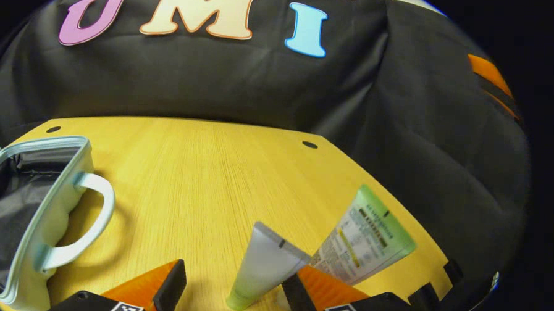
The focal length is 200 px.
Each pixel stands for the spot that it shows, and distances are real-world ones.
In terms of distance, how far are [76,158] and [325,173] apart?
1.558 feet

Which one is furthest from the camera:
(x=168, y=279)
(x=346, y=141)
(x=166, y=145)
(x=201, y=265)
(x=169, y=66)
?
(x=346, y=141)

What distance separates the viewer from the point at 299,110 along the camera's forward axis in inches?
29.18

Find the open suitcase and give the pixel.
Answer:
(27,216)

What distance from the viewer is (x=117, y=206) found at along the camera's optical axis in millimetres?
183

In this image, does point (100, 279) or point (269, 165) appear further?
point (269, 165)

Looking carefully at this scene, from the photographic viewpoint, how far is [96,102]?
17.13 inches

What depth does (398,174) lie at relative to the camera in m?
0.863

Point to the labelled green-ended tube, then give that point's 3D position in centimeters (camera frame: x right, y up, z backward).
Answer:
(367, 237), at (5.3, -4.9, -9.4)

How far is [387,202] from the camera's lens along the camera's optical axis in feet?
1.378

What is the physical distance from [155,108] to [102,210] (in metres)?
0.540

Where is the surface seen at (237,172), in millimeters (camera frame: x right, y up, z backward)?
(-71, -35, -351)

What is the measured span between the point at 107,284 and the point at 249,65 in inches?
26.97

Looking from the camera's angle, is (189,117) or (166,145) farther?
(189,117)

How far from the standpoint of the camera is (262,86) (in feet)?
2.097

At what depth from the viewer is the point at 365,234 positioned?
0.096 metres

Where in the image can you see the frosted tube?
(262,265)

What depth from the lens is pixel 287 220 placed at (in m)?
0.263

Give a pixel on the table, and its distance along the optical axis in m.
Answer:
(212, 166), 0.345 m

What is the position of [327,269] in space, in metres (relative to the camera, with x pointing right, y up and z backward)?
(0.039, -0.085, -0.111)

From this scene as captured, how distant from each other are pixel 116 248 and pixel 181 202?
115 mm
